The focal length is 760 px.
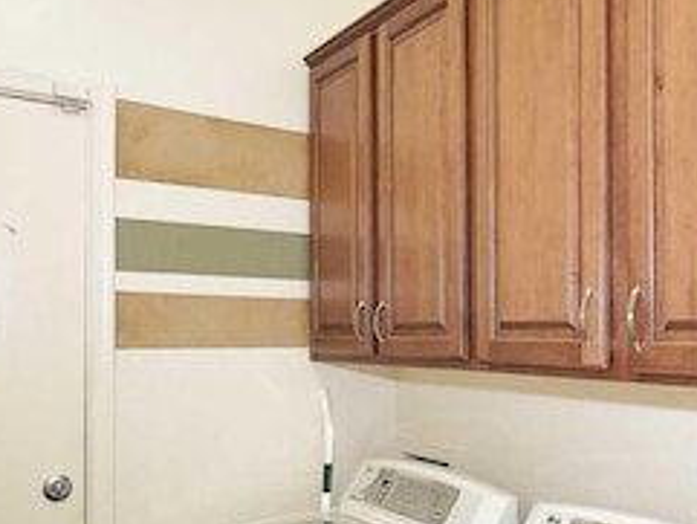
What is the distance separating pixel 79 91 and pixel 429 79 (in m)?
0.93

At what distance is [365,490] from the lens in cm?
214

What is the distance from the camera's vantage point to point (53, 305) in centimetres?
207

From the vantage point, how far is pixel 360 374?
2466 mm

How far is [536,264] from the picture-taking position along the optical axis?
1.42 metres

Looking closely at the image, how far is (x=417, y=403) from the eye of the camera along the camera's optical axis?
95.1 inches

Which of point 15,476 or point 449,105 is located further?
point 15,476

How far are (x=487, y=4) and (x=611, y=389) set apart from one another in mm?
917

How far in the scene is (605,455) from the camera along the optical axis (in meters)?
1.72

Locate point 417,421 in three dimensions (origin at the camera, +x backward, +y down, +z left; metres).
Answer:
(-2.40, 0.52, -0.24)

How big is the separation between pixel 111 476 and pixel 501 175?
4.28ft

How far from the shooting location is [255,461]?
2273mm

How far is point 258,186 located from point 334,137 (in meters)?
0.28

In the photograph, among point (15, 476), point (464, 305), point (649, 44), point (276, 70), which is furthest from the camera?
point (276, 70)

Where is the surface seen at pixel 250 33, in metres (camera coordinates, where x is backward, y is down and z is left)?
(-2.38, -0.67, 0.26)

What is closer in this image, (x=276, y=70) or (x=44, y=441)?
(x=44, y=441)

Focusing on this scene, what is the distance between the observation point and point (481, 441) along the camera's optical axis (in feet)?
6.99

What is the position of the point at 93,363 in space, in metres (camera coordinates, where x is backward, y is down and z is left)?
(-2.09, 0.27, 0.63)

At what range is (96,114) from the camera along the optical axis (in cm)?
214

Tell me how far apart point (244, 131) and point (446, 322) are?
3.21ft

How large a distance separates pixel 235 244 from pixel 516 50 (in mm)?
1087

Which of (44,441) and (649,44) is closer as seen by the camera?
(649,44)

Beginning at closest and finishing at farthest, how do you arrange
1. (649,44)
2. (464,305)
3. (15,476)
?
(649,44) → (464,305) → (15,476)
